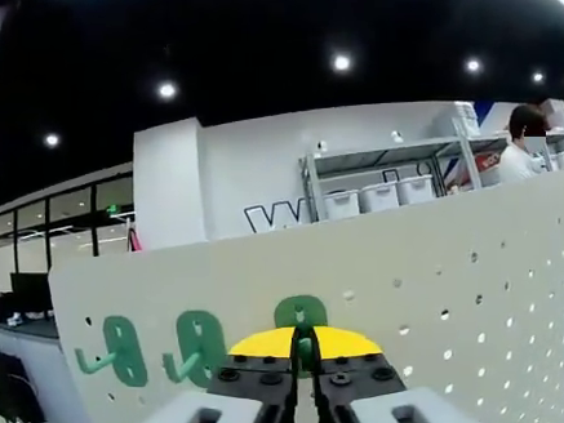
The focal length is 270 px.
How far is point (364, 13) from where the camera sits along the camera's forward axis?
1904 millimetres

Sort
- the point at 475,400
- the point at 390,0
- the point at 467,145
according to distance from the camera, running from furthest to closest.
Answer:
the point at 467,145 > the point at 390,0 > the point at 475,400

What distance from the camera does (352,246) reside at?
0.423ft

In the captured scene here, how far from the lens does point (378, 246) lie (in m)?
0.128

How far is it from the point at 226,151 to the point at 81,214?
7.721 ft

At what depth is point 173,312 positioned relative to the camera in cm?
12.6

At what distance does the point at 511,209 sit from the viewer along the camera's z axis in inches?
5.05

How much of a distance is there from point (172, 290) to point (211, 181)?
8.713 feet

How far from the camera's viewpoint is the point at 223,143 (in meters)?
2.750

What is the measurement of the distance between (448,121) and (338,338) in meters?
2.935

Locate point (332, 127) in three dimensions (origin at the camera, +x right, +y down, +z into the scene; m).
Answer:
(0.533, -0.902, 2.782)

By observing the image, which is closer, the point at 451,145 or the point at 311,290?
the point at 311,290

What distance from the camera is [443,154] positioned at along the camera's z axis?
101.10 inches

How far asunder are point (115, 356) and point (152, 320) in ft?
0.126

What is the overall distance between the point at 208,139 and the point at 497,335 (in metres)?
2.921

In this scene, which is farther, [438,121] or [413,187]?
[438,121]

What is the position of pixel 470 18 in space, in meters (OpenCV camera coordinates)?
(1.936, -2.001, 1.781)

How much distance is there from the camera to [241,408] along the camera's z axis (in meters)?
0.055

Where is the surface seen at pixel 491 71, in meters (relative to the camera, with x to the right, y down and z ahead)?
(2.802, -1.872, 2.503)

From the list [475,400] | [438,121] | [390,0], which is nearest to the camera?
[475,400]

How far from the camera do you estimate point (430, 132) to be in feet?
9.102

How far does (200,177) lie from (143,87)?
120.2 cm

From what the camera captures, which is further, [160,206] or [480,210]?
[160,206]
